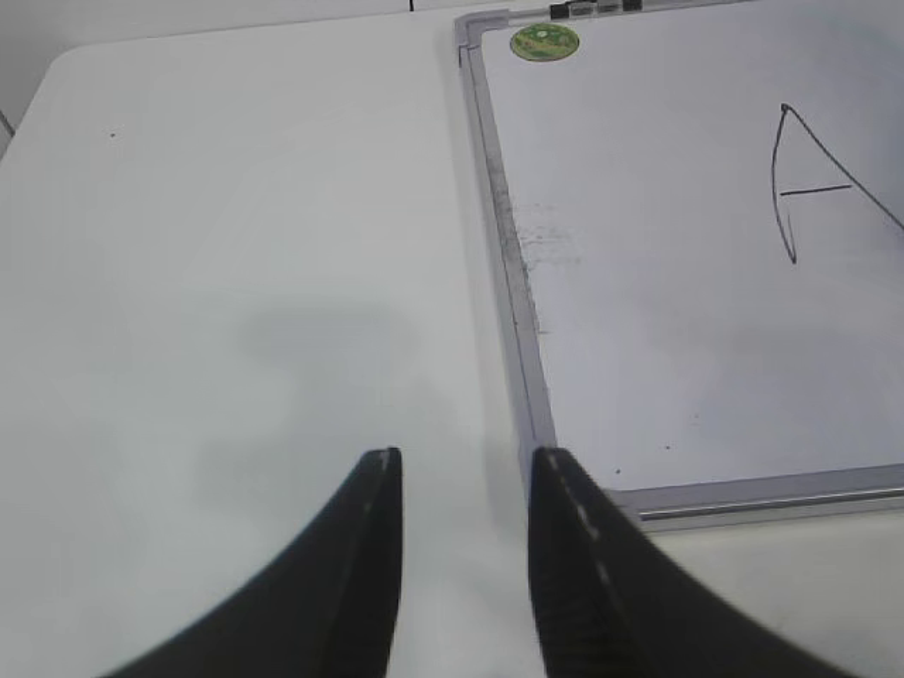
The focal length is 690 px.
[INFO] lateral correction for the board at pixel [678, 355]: right
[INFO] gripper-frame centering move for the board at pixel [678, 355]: right by 11.3 cm / down by 7.3 cm
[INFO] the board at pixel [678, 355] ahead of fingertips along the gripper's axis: 23.1 cm
